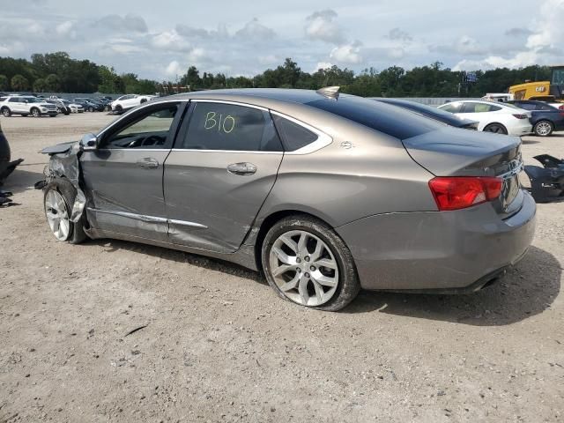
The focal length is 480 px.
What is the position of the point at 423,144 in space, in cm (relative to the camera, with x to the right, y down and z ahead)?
(95, -45, 324)

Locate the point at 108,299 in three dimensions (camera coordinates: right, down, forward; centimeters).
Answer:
(-140, 71, 391)

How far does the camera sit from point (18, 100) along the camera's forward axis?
39.1 metres

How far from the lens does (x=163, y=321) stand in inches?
139

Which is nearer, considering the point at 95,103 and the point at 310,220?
the point at 310,220

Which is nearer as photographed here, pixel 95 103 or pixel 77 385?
pixel 77 385

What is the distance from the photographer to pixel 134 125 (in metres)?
4.65

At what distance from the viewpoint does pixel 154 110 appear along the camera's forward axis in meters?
4.41

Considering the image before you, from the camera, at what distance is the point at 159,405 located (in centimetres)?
261

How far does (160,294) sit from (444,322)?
87.2 inches

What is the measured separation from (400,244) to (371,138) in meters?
0.74

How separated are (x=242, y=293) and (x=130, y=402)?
4.85 ft

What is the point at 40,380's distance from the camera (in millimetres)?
2848

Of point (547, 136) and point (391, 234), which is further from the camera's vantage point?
point (547, 136)

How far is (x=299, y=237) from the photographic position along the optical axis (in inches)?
140

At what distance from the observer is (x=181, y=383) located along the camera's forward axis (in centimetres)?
279

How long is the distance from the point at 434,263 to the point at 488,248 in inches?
13.3

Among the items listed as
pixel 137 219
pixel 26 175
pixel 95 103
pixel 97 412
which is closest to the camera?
pixel 97 412

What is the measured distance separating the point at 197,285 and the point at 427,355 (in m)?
2.00

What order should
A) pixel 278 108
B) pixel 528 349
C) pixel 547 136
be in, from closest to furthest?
pixel 528 349 → pixel 278 108 → pixel 547 136

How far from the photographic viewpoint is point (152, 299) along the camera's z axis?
153 inches

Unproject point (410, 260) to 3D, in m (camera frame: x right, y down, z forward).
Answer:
(0.82, 0.31, 3.11)

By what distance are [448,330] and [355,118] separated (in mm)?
1618
